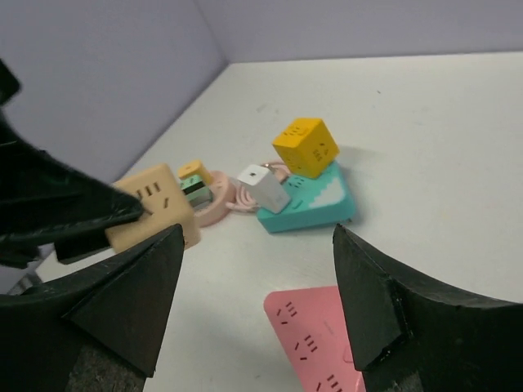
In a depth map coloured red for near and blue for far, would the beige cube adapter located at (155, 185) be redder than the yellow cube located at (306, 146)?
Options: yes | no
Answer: yes
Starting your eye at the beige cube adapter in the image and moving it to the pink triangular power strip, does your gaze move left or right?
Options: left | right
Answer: right
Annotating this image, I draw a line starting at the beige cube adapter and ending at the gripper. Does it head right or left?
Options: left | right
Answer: right
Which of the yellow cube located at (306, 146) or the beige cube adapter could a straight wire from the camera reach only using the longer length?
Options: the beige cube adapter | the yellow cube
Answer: the yellow cube
